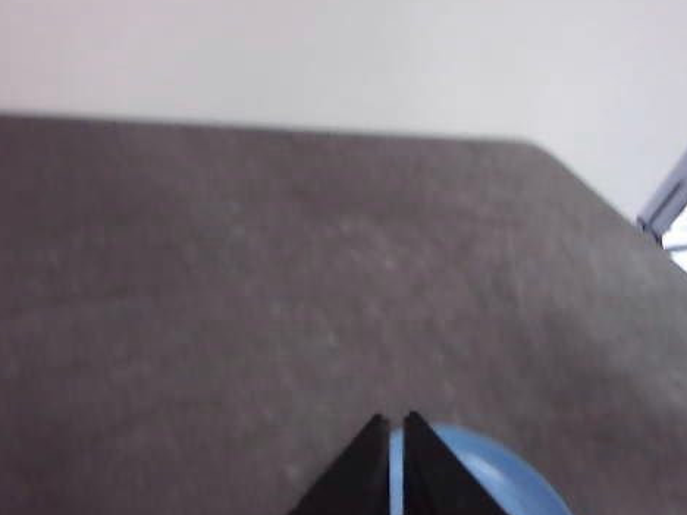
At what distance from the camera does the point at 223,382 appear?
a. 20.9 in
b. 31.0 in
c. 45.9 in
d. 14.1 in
a. 20.9 in
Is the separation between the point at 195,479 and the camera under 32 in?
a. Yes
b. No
a. Yes
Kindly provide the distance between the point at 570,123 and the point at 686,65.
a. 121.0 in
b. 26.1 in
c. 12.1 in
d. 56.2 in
c. 12.1 in
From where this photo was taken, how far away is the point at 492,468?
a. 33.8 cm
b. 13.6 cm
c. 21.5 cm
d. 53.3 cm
d. 53.3 cm
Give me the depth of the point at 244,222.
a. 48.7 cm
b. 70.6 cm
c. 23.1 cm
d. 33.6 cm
b. 70.6 cm
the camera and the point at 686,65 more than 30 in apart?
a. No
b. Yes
b. Yes
